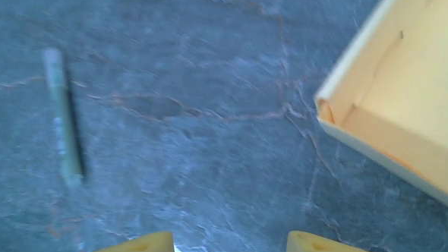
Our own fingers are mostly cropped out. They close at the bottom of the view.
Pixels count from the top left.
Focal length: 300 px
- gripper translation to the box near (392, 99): 8.1 cm to the right; 2.3 cm up; 7.1 cm forward.
